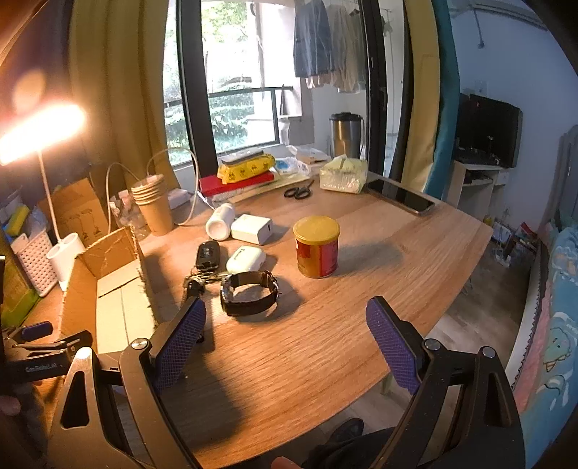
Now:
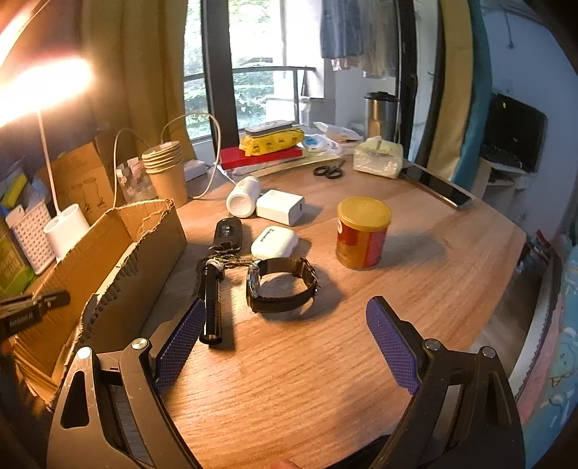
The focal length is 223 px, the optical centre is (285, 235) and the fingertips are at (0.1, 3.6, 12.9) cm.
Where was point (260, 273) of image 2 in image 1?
[232, 285]
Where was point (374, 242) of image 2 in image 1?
[325, 253]
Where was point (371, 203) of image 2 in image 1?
[322, 221]
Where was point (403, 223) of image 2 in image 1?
[362, 234]
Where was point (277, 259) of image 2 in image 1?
[246, 273]
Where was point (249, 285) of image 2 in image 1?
[222, 295]
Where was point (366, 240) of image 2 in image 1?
[318, 253]
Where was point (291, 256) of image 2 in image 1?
[259, 270]
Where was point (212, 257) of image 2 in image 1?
[195, 274]
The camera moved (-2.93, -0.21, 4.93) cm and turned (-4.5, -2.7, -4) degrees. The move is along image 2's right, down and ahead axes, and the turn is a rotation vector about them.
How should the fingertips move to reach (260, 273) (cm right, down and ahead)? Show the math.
Match in image 1: (232, 285)
Lens distortion: too large to triangulate
Depth ≈ 21.7 cm
Right of the camera = (x - centre x) * depth / focal length = (260 - 285) * 21.7 / 223 = -2.4 cm
Down from the camera = (y - centre y) * depth / focal length = (273 - 235) * 21.7 / 223 = 3.7 cm
From the fingertips = (right, down, depth) - fingertips = (-2.4, 3.7, 21.7) - (0.1, 3.6, 12.9) = (-2.5, 0.1, 8.8) cm
Between the fingers? no
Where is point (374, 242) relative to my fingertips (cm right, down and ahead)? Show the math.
Match in image 1: (325, 253)
Lens distortion: too large to triangulate
Depth ≈ 20.8 cm
Right of the camera ≈ 8.7 cm
Down from the camera ≈ 0.6 cm
From the fingertips = (right, down, depth) - fingertips = (8.7, 0.6, 20.8) - (0.1, 3.6, 12.9) = (8.6, -3.0, 7.9) cm
Between the fingers? no
